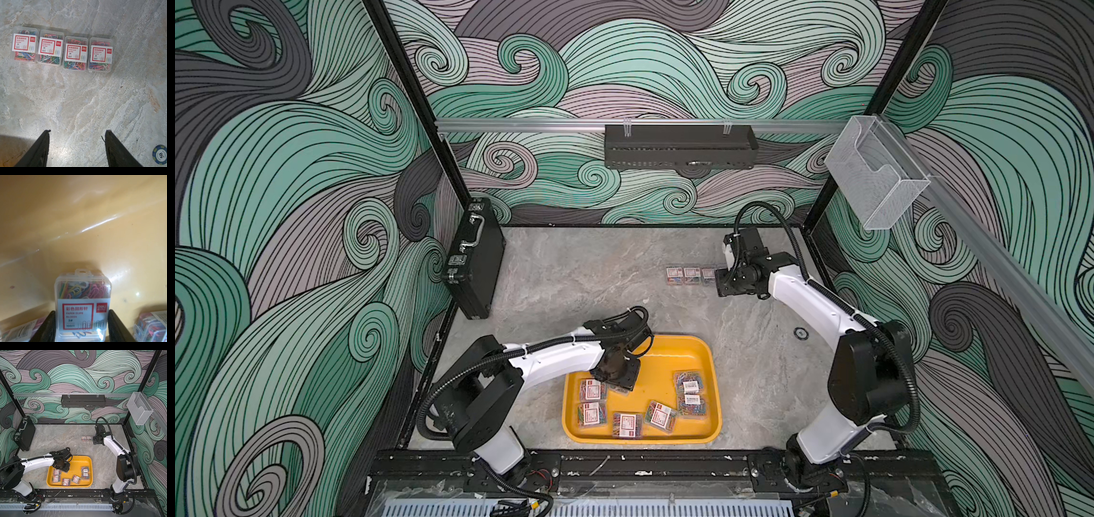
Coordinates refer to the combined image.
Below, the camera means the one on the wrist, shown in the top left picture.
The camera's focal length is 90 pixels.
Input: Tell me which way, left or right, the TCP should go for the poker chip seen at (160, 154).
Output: right
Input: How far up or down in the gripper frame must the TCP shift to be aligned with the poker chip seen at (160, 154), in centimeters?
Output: down: 15.5
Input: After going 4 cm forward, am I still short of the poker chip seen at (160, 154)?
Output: Yep
